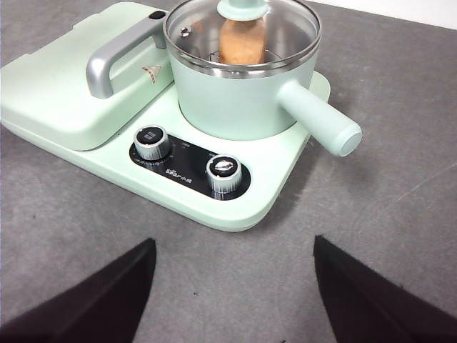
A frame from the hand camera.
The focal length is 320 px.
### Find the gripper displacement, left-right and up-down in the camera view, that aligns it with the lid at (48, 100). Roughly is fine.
left 198 millimetres and up 17 millimetres

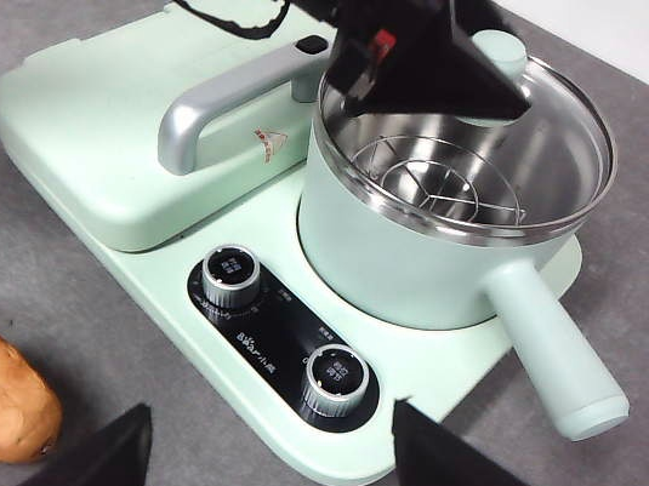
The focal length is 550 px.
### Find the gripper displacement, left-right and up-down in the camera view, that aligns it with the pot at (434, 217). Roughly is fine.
right 75 millimetres and up 12 millimetres

